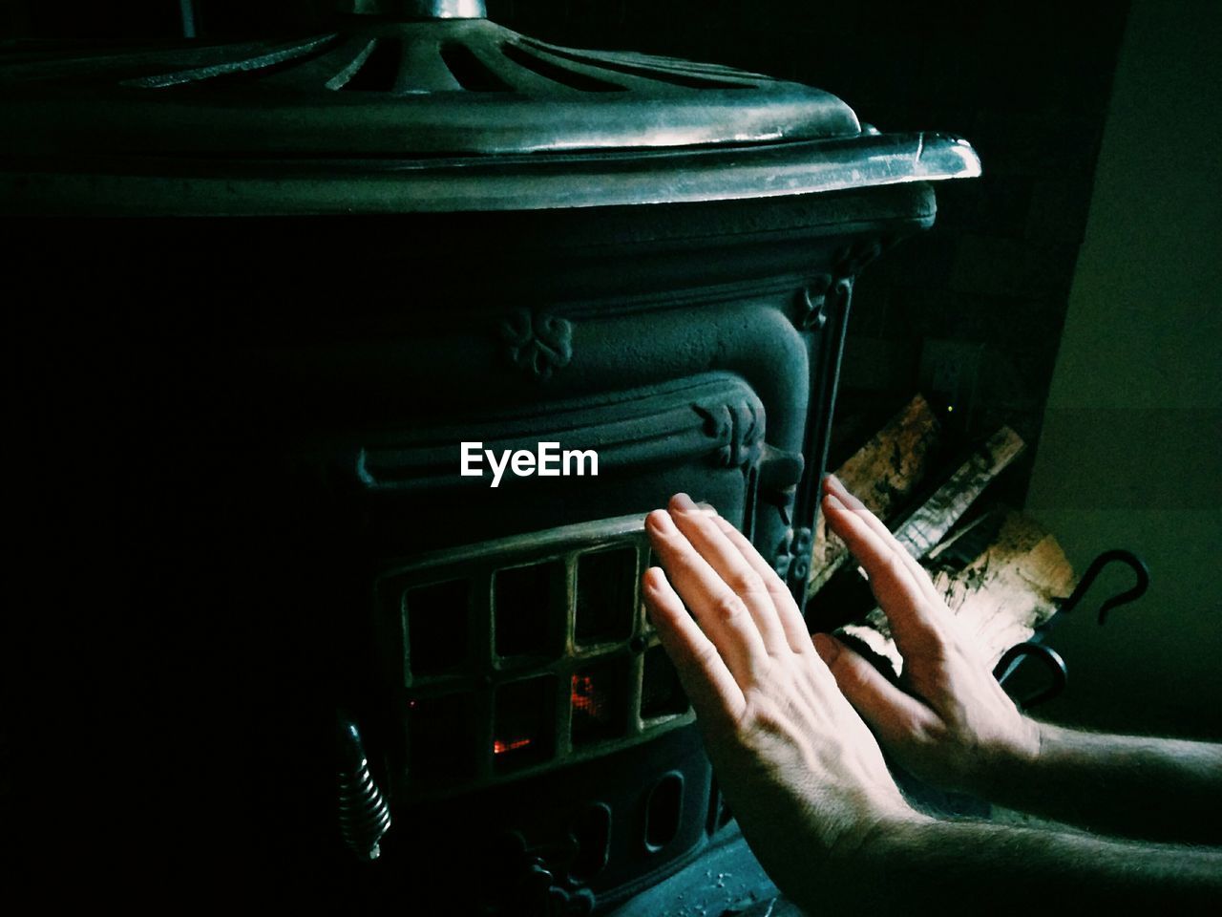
Input: What gripper opening do I need for the floral ornament casting at (537, 341)?
Output: 4.2 cm
Input: Tell me the width of the split log at (990, 586) in the real world.
Output: 11.4 cm
Input: ok so the floral ornament casting at (537, 341) and the split log at (990, 586), which one is further away from the camera in this shot
Output: The split log
